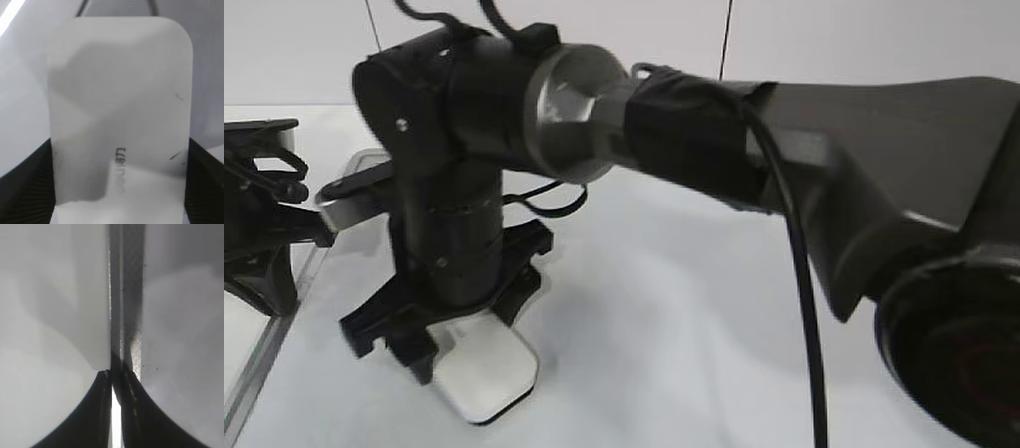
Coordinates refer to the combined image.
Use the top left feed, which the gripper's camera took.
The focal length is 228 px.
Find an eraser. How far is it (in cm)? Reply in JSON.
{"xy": [120, 93], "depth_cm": 9.5}
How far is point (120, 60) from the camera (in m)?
0.093
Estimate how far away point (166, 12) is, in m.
0.128
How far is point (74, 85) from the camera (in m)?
0.095
